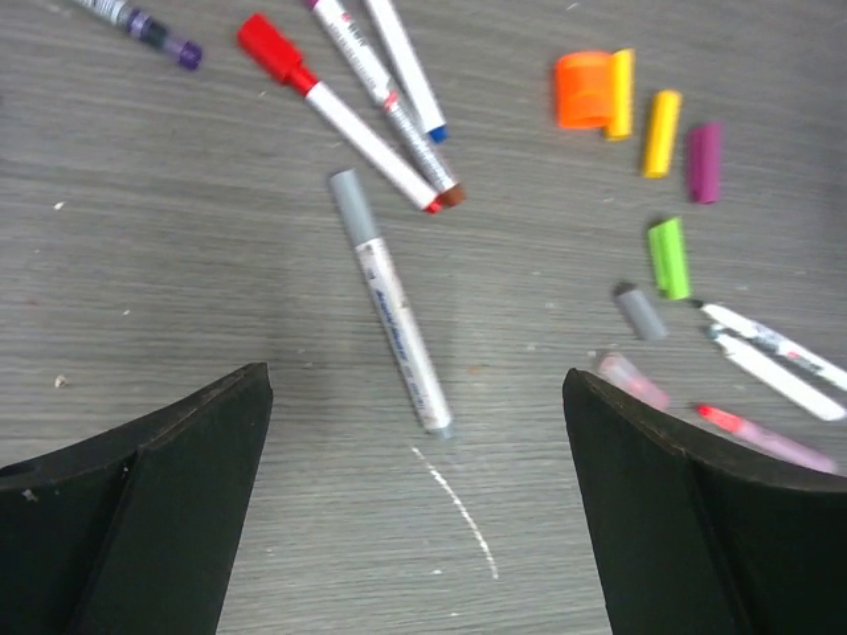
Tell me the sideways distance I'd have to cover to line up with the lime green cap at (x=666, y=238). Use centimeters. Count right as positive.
+12.4
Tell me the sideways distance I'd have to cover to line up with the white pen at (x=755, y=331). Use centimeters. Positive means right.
+18.5
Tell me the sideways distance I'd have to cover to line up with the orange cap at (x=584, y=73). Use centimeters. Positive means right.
+7.6
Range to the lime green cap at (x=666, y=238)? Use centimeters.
26.1
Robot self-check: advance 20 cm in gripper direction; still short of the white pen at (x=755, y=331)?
Nope.
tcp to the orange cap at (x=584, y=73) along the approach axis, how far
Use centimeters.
16.1
